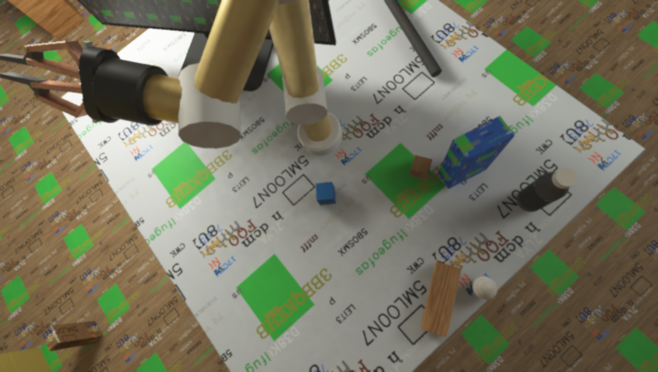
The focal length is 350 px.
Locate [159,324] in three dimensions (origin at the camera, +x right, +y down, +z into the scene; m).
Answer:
(-0.670, 0.547, 1.386)

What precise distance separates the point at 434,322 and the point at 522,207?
274mm

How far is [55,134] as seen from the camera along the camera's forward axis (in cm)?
173.4

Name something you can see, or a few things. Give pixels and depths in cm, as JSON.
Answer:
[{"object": "block", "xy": [325, 193], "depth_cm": 69.1}, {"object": "bottle", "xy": [546, 189], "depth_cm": 56.4}, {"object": "ball", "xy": [484, 287], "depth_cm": 60.2}]

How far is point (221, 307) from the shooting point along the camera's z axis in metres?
0.698

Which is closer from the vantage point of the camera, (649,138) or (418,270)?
(418,270)

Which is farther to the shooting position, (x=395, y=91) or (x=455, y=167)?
(x=395, y=91)

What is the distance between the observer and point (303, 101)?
0.566 meters

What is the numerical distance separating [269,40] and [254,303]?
2.001 ft

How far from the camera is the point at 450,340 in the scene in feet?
3.995

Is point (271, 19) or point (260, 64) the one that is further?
point (260, 64)

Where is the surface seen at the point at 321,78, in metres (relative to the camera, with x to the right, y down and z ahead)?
(-0.013, -0.185, 0.604)

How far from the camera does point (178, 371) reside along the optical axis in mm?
1323

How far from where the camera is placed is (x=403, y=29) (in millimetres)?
803

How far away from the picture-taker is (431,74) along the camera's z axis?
761mm

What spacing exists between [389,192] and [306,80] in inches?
11.79

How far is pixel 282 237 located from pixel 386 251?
0.210 metres

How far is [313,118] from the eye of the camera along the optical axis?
2.007 feet
